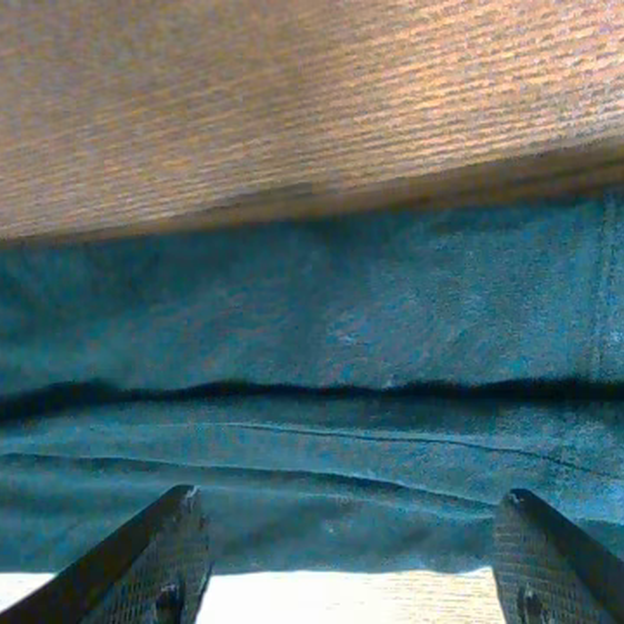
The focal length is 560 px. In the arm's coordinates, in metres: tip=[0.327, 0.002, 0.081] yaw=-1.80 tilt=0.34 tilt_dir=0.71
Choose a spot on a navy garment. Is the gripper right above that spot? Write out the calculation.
Navy garment: at (363, 370)
Spot straight below the gripper: (420, 374)
Gap right in the picture ≈ -0.017 m
Gap up in the picture ≈ -0.001 m
Picture right, in the arm's axes = (cos(yaw), sin(yaw)) = (cos(-1.80), sin(-1.80)) = (-0.227, -0.974)
Picture up, in the arm's axes = (-sin(yaw), cos(yaw)) = (0.974, -0.227)
Move = gap right × picture right + gap up × picture up = -0.017 × (-0.227, -0.974) + (-0.001) × (0.974, -0.227) = (0.003, 0.017) m
Target = tip + move = (0.327, 0.002) + (0.003, 0.017) = (0.330, 0.019) m
Distance to move = √(0.003² + 0.017²) = 0.017 m
Lined up (within 0.02 m)? 0.017 < 0.02, so yes
